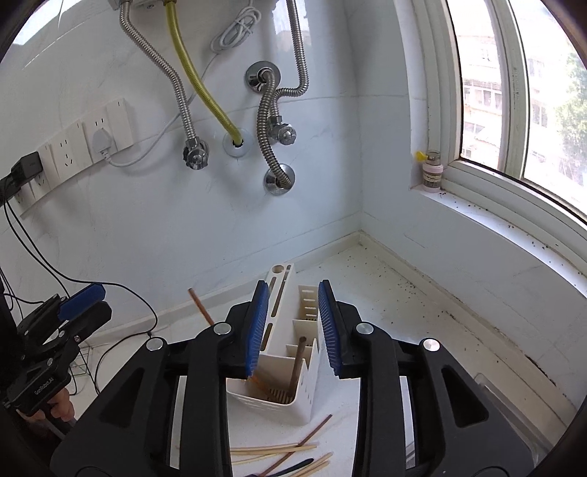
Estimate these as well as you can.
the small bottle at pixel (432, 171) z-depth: 14.2in
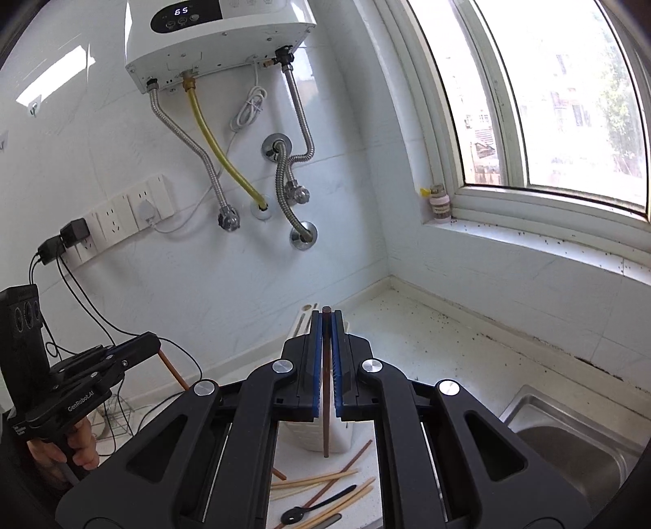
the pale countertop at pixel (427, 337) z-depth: 19.3in
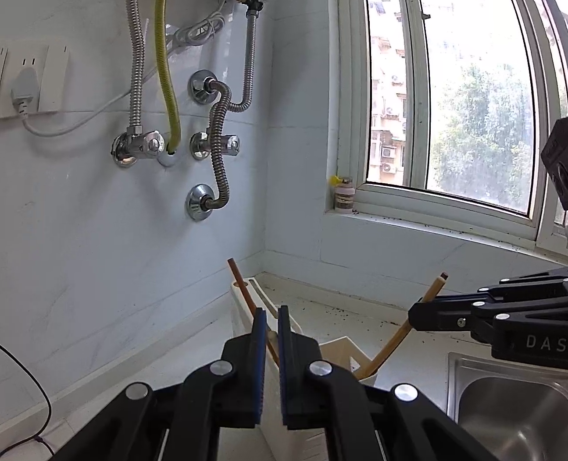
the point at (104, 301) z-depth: 12.1in
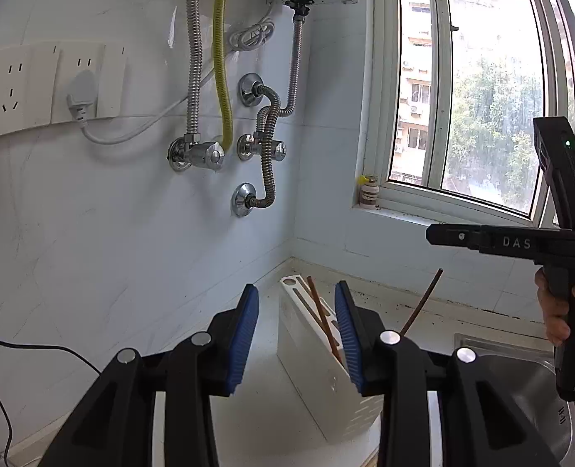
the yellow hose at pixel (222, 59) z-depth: 10.6in
